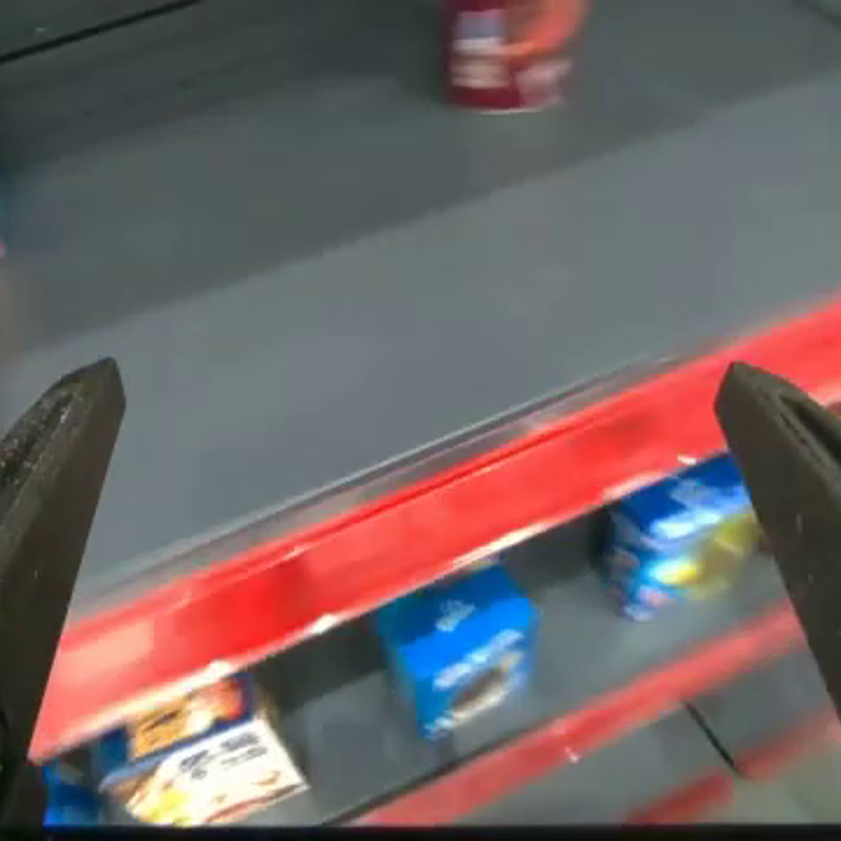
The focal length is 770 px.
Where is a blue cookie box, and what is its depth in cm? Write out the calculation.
Pixel: (456, 627)
Edge pixels: (398, 678), (533, 613)
Size in the image = sqrt((533 - 398)**2 + (678 - 613)**2) = 150 px
True size ~ 10.2 cm
Depth = focal length * true size / size in the image = 770 * 10.2 / 150 = 52.4 cm
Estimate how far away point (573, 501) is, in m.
0.290
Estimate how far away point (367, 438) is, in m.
0.275
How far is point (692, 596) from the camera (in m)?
0.645
